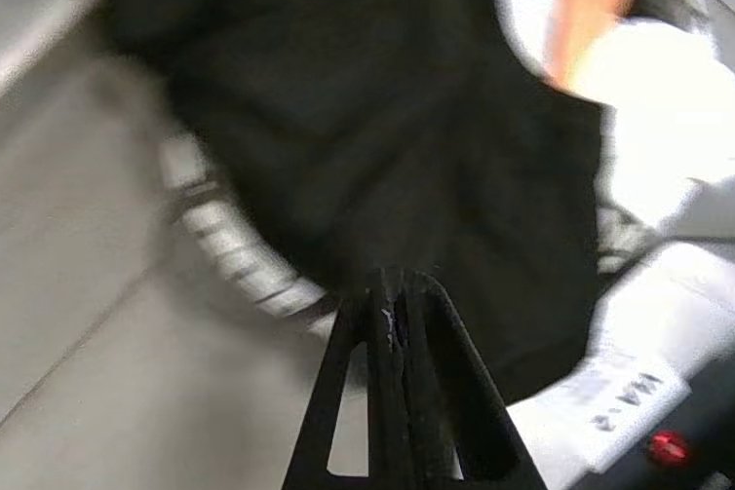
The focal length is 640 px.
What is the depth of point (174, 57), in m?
0.390
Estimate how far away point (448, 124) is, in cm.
39.7
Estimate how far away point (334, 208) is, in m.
0.389
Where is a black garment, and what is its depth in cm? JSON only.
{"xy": [406, 154], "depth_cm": 38.8}
